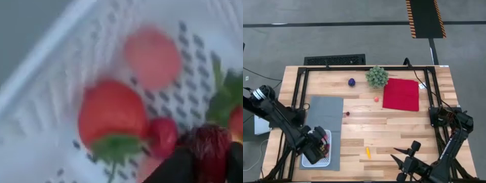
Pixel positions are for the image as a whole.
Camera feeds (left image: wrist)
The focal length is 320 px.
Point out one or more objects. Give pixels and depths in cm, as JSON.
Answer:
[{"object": "small dark red fruit", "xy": [206, 154], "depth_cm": 9.9}]

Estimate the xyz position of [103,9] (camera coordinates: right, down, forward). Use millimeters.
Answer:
(-6, -31, 123)

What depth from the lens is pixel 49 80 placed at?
0.14 meters

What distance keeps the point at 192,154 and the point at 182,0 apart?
11.1 cm

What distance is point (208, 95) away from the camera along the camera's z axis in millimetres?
186

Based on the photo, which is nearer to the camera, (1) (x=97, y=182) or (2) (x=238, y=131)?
(2) (x=238, y=131)

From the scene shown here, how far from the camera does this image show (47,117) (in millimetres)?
163

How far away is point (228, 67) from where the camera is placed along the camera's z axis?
0.18 m

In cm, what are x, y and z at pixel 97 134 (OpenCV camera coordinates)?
(-1.2, 2.4, 17.8)

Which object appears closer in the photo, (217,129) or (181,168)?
(181,168)

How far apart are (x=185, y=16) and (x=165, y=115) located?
0.06 m

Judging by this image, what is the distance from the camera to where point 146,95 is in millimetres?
191

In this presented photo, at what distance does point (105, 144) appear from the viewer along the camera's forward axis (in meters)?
0.18

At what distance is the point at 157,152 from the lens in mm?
179

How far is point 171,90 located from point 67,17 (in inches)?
3.59

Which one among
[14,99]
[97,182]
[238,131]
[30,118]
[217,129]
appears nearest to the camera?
[217,129]

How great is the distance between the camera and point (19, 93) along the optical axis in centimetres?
12.6
